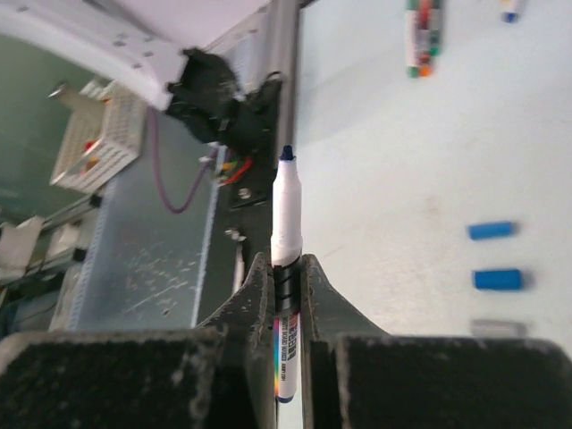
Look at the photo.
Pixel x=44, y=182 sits 69 inches from the camera.
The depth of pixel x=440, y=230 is 13 inches.
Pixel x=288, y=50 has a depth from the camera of 23 inches.
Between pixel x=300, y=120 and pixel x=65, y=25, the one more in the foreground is pixel x=65, y=25.
